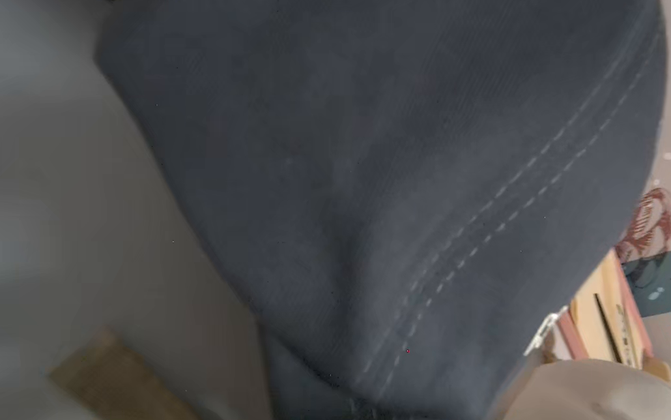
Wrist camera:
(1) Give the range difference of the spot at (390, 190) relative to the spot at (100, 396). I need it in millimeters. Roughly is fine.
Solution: around -62 mm
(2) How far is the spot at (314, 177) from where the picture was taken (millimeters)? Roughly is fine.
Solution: around 70 mm
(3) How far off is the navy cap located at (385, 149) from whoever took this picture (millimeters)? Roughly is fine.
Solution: around 70 mm
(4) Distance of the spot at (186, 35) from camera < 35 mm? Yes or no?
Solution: no
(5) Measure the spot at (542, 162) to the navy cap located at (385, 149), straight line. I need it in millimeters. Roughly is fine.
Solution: around 31 mm
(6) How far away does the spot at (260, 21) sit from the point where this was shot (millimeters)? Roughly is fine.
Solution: around 72 mm
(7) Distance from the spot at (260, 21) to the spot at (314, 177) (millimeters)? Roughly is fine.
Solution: around 23 mm
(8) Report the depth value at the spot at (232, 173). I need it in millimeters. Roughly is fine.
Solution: around 70 mm
